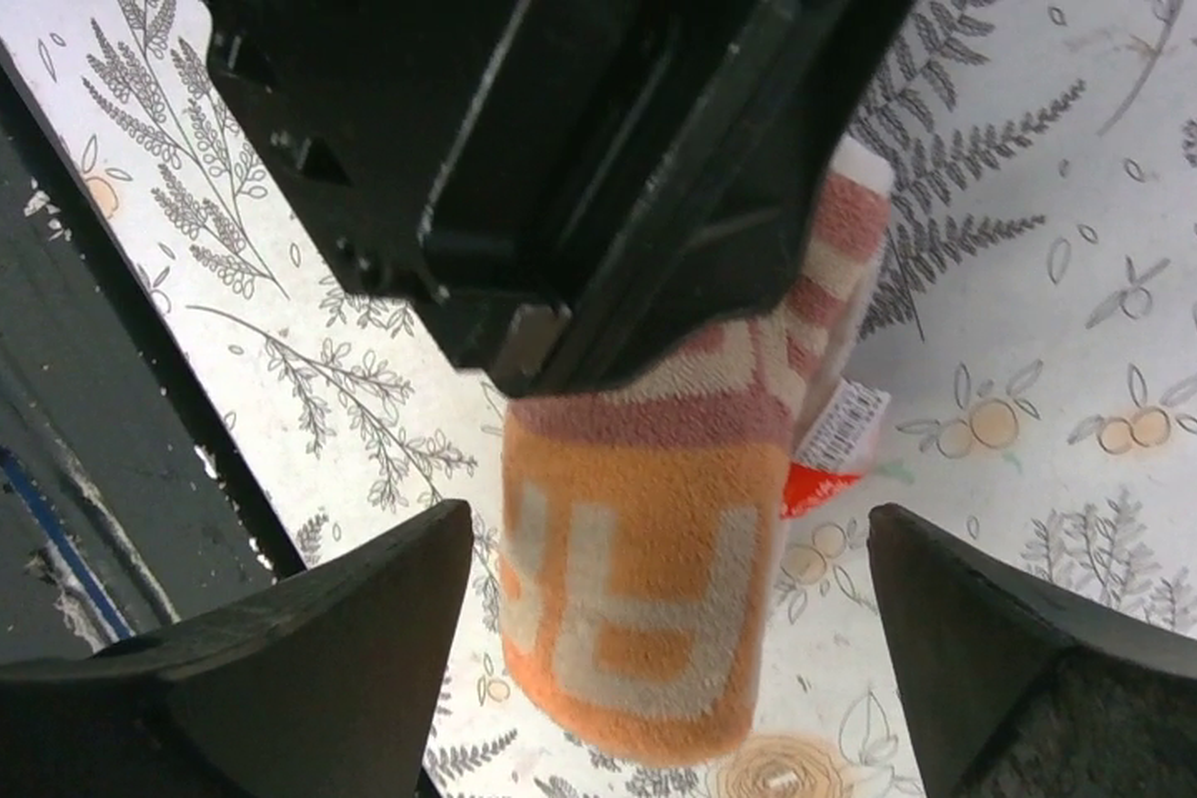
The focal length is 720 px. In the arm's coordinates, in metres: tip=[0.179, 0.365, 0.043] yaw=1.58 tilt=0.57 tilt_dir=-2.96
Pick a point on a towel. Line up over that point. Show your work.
Towel: pixel (642, 464)
Going straight down, the gripper lands at: (667, 491)
Gap right in the image ≈ -0.003 m
Gap up in the image ≈ 0.012 m
Image right, in the arm's axes = (cos(yaw), sin(yaw)) = (cos(1.58), sin(1.58)) = (-0.009, 1.000)
Image up, in the arm's axes = (-sin(yaw), cos(yaw)) = (-1.000, -0.009)
Move = gap right × image right + gap up × image up = -0.003 × (-0.009, 1.000) + 0.012 × (-1.000, -0.009) = (-0.012, -0.003) m
Target = tip + move = (0.179, 0.365) + (-0.012, -0.003) = (0.167, 0.362) m
Distance to move = √((-0.012)² + (-0.003)²) = 0.012 m
Already lined up (within 0.02 m)? 0.012 < 0.02, so yes
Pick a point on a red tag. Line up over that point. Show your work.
Red tag: pixel (808, 489)
Going straight down, the gripper lands at: (667, 491)
Gap right in the image ≈ 0.031 m
Gap up in the image ≈ -0.007 m
Image right, in the arm's axes = (cos(yaw), sin(yaw)) = (cos(1.58), sin(1.58)) = (-0.009, 1.000)
Image up, in the arm's axes = (-sin(yaw), cos(yaw)) = (-1.000, -0.009)
Move = gap right × image right + gap up × image up = 0.031 × (-0.009, 1.000) + (-0.007) × (-1.000, -0.009) = (0.007, 0.031) m
Target = tip + move = (0.179, 0.365) + (0.007, 0.031) = (0.186, 0.396) m
Distance to move = √(0.007² + 0.031²) = 0.032 m
Already lined up (within 0.02 m)? 0.032 ≥ 0.02, so no
